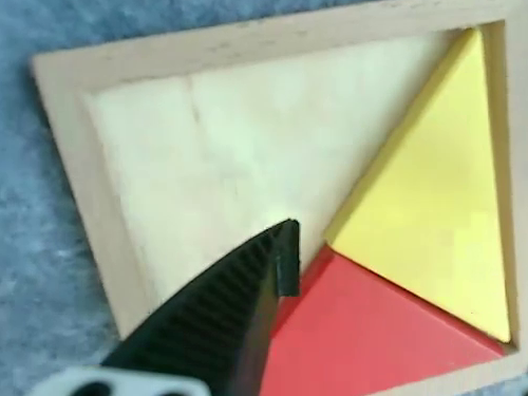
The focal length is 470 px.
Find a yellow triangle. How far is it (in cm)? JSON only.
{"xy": [418, 221], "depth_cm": 12.9}
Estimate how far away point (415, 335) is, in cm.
13.8
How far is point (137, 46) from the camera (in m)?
0.104
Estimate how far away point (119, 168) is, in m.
0.116
